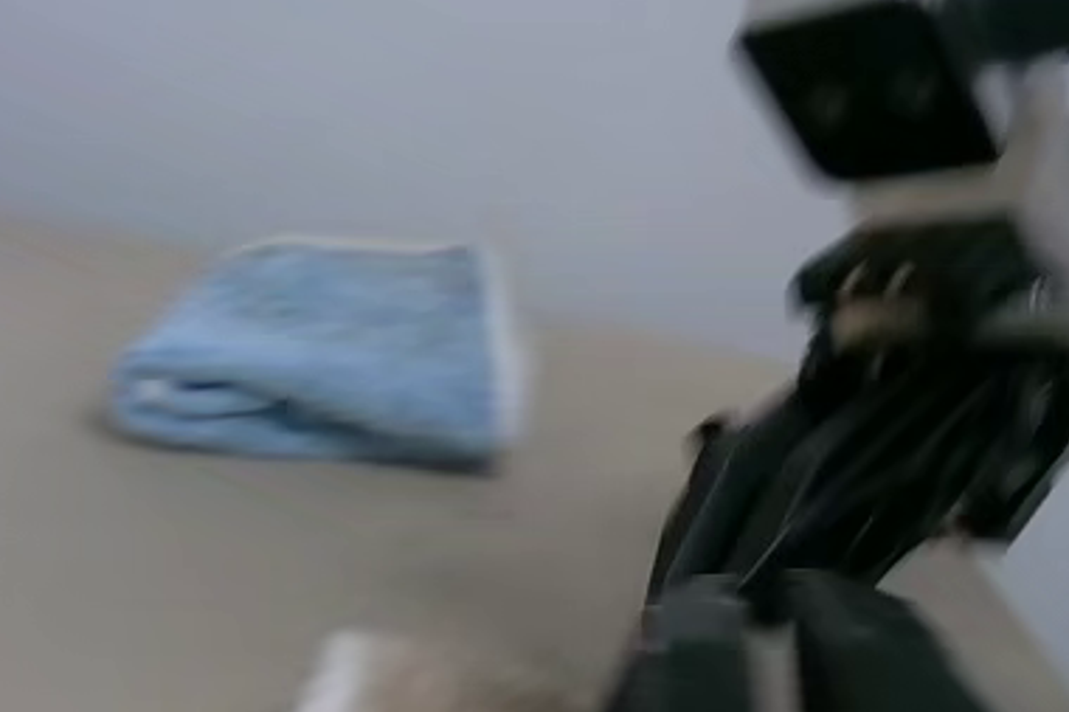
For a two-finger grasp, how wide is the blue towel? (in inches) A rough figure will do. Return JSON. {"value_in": 5}
